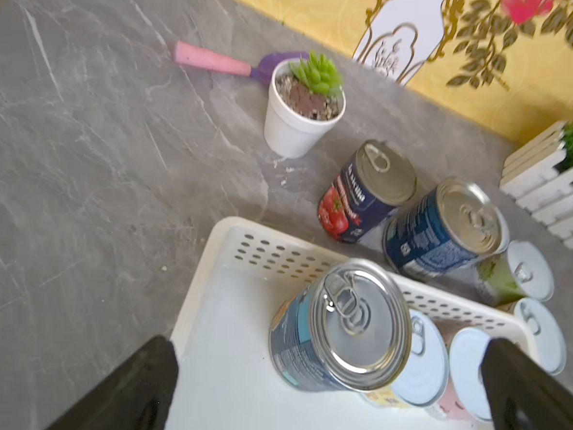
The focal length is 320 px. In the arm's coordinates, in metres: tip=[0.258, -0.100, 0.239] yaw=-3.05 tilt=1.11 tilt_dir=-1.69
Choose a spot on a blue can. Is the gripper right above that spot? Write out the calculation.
Blue can: pixel (340, 327)
Where the gripper would land: (214, 390)
Gap right in the image ≈ 0.067 m
Gap up in the image ≈ 0.033 m
Image right, in the arm's axes = (cos(yaw), sin(yaw)) = (cos(-3.05), sin(-3.05)) = (-0.996, -0.091)
Image up, in the arm's axes = (-sin(yaw), cos(yaw)) = (0.091, -0.996)
Move = gap right · image right + gap up · image up = 0.067 · (-0.996, -0.091) + 0.033 · (0.091, -0.996) = (-0.064, -0.039) m
Target = tip + move = (0.258, -0.100) + (-0.064, -0.039) = (0.194, -0.139) m
Length of the move = √((-0.064)² + (-0.039)²) = 0.075 m
Lined up (within 0.02 m)? 0.075 ≥ 0.02, so no
